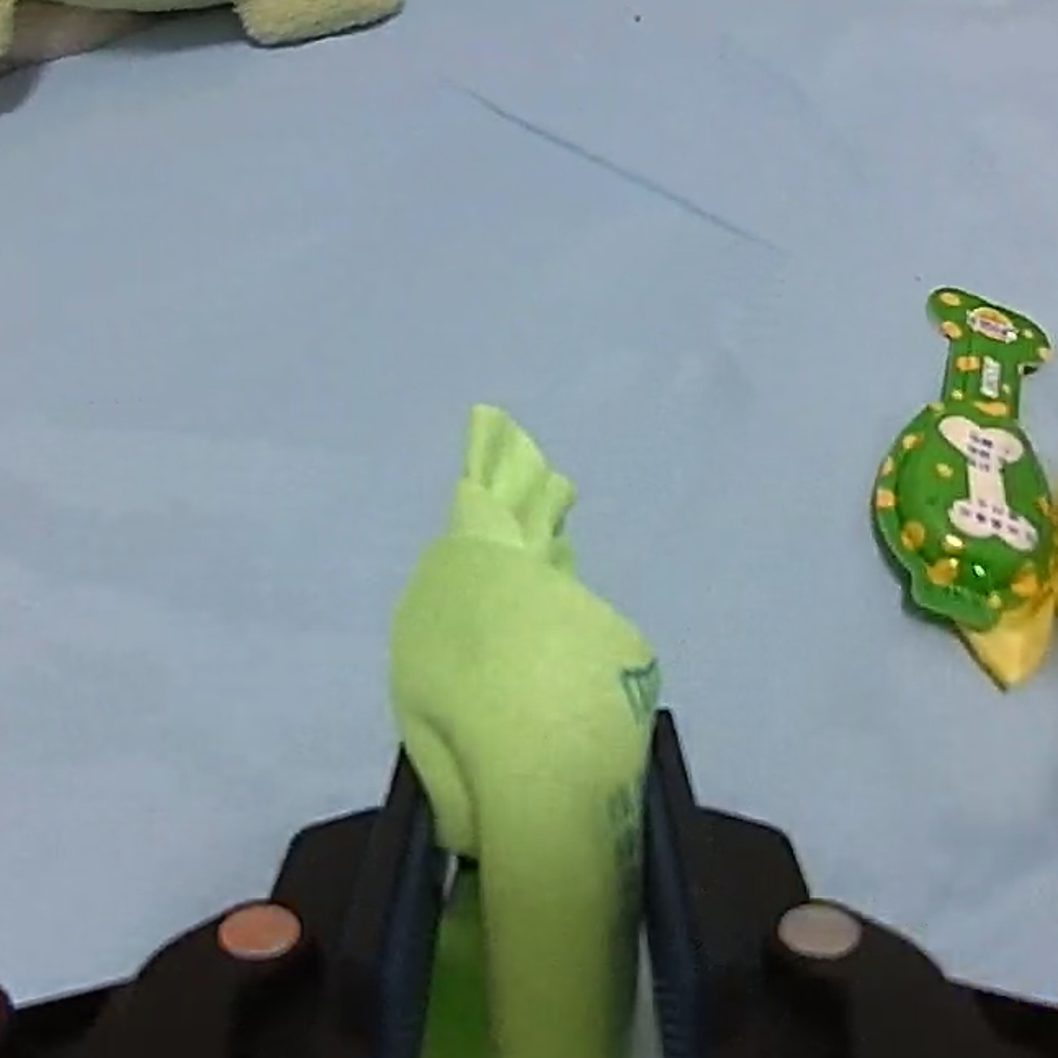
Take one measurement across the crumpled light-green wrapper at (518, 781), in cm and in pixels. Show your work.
True size ≈ 2.3 cm
Edges: (417, 781), (645, 781)
Apparent size = 645 - 417 = 228 px
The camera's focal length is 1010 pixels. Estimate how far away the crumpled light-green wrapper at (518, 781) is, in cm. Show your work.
Depth = focal length × true size / apparent size = 1010 × 2.3 / 228 = 10.2 cm
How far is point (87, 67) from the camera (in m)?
0.311
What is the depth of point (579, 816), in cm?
9.1
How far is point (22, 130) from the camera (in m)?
0.291
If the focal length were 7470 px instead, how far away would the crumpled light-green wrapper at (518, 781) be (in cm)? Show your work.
Depth = focal length × true size / apparent size = 7470 × 2.3 / 228 = 75.4 cm
